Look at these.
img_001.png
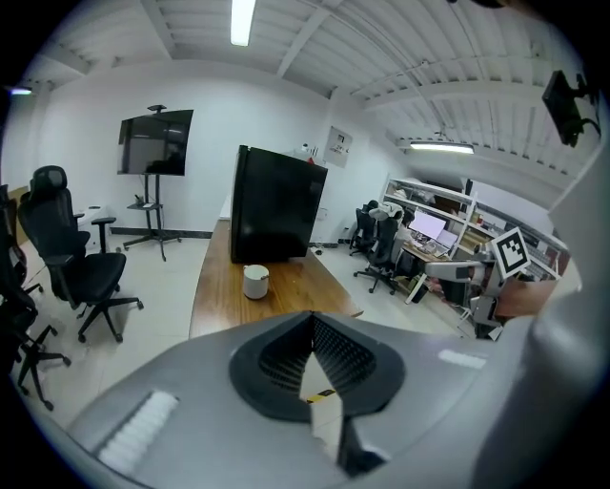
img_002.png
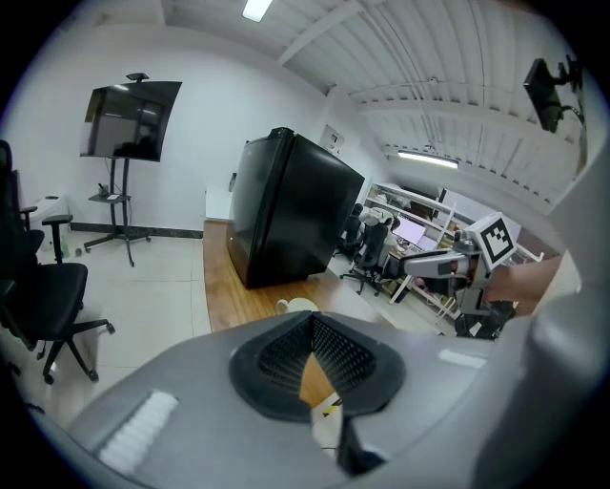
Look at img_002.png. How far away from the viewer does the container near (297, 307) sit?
Approximately 0.35 meters.
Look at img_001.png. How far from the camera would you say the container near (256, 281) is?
Estimated at 0.43 meters.
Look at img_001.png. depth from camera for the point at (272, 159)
I'd estimate 0.49 meters.
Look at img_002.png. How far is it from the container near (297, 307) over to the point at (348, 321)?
They're about 0.28 meters apart.
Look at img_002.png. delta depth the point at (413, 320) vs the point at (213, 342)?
The point at (413, 320) sits 1.65 meters further back.
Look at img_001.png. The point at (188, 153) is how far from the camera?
Somewhere near 1.42 meters.
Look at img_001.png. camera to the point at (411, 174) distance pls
Maybe 3.33 meters.
